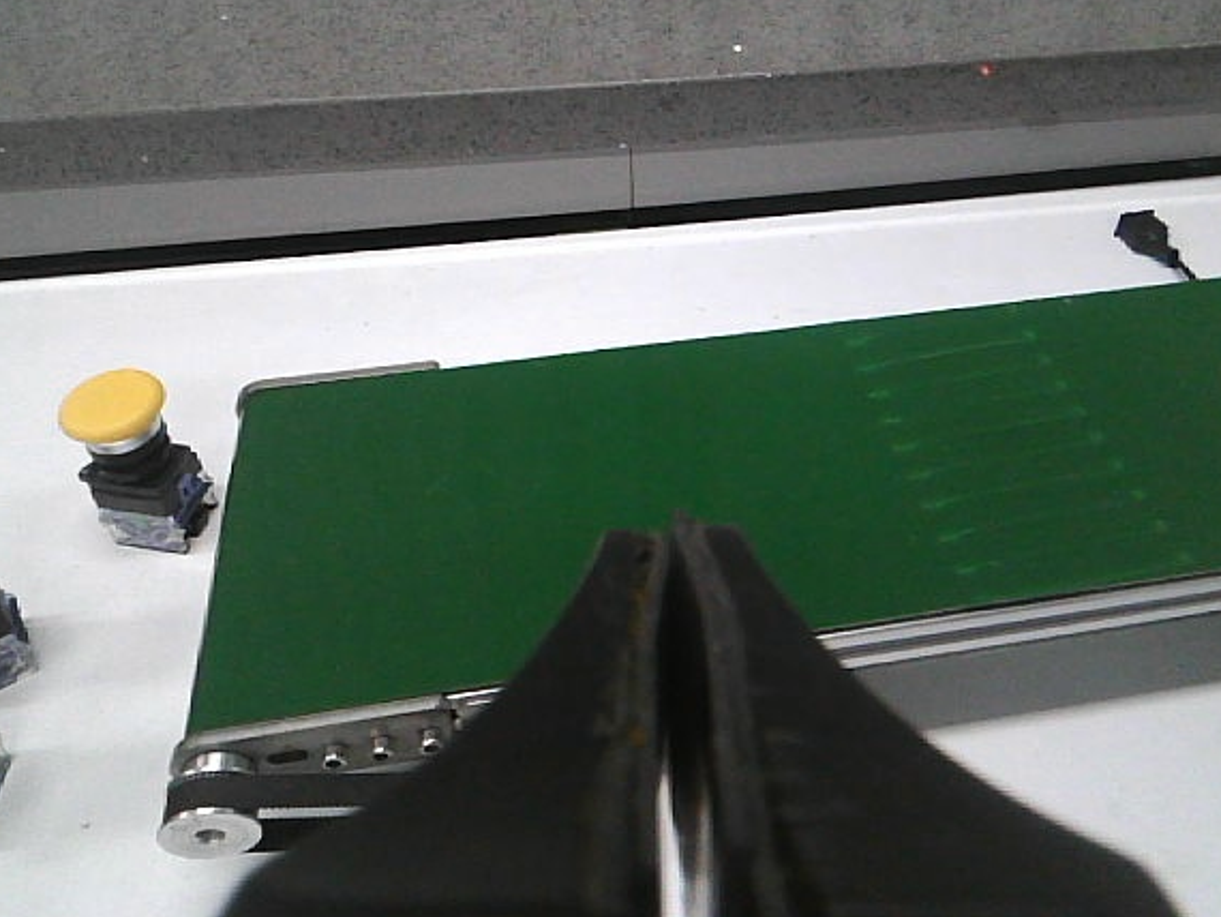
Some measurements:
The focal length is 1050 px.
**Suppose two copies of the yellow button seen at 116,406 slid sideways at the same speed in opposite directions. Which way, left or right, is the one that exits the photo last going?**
Right

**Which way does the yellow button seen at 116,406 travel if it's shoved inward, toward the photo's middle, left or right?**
Right

